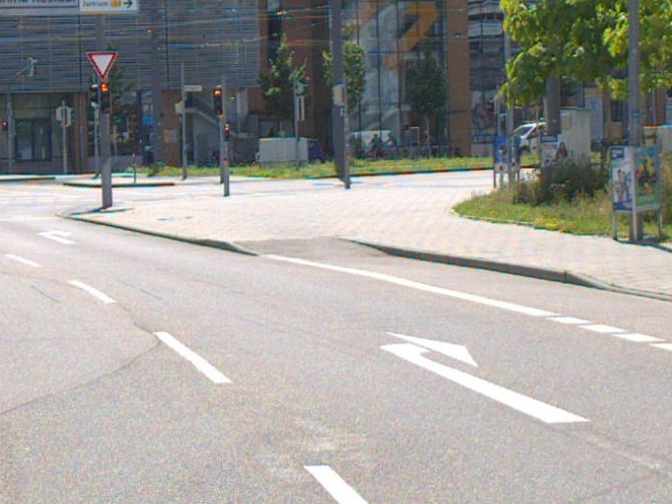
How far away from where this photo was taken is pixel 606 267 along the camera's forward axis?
1947 cm

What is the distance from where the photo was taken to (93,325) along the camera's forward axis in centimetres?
1482

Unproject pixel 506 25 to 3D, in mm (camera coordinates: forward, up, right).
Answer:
(33988, 4444, 3487)

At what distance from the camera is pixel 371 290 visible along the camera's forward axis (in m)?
18.2

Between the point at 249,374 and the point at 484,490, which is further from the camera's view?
the point at 249,374

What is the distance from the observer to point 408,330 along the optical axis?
47.0 feet

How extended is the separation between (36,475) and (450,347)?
5528 millimetres

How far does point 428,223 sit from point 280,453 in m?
20.4

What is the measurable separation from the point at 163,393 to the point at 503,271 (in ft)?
36.3

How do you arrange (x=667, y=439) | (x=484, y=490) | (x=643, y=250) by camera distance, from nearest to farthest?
(x=484, y=490), (x=667, y=439), (x=643, y=250)

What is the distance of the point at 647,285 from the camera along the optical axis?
60.0ft

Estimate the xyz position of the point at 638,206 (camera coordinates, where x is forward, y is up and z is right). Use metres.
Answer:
(23.14, 0.62, 4.15)

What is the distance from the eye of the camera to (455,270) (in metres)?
21.1

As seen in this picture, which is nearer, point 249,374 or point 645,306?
point 249,374

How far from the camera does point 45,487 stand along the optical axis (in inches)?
300

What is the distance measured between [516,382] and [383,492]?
12.1 ft

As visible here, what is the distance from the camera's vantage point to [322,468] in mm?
8056

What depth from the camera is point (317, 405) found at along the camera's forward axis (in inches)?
397

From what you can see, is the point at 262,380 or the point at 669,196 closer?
the point at 262,380

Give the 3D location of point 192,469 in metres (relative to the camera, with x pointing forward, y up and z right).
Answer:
(7.95, -1.00, -0.70)

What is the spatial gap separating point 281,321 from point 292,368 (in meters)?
3.41

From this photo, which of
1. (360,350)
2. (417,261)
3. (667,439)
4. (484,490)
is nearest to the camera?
(484,490)

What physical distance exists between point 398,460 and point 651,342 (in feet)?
17.5
